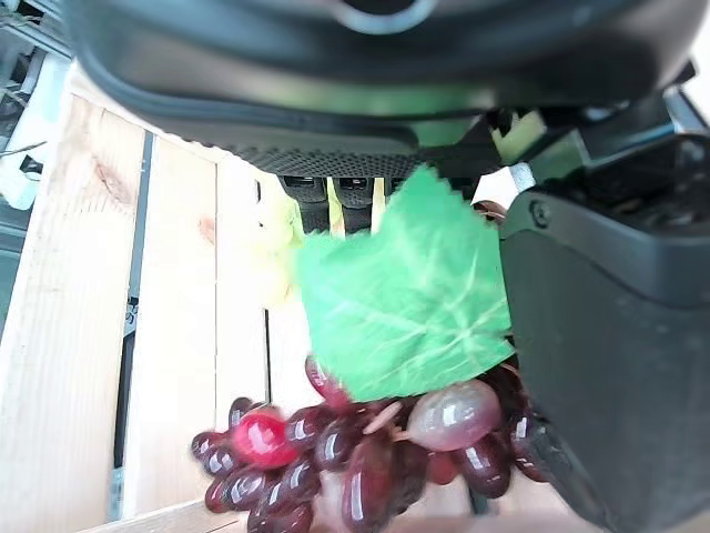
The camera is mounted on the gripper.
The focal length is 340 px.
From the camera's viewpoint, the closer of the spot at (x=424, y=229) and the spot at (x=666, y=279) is the spot at (x=666, y=279).
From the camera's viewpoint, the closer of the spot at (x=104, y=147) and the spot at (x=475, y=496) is the spot at (x=475, y=496).
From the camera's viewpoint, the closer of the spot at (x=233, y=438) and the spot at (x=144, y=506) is the spot at (x=233, y=438).
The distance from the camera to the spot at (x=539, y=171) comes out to 2.4 in.
